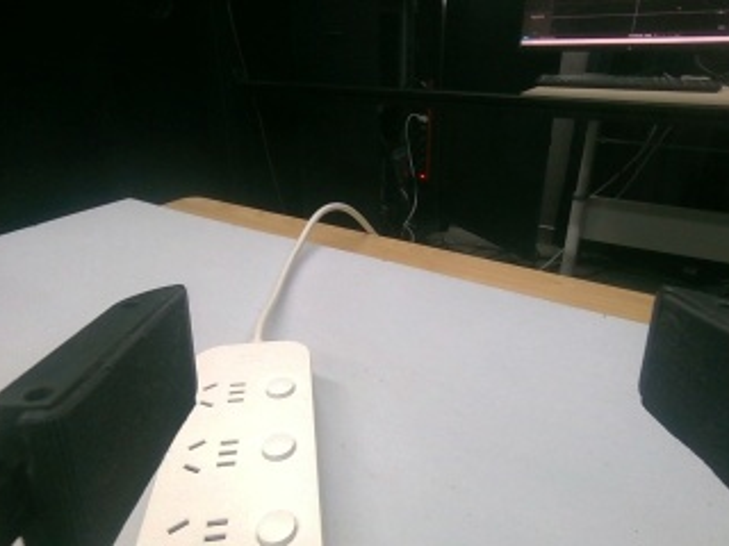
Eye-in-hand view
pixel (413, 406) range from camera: 11.6 inches
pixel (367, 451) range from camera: 10.4 inches
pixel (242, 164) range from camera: 65.0 inches
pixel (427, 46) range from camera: 82.8 inches
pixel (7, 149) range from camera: 39.6 inches
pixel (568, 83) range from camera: 53.9 inches
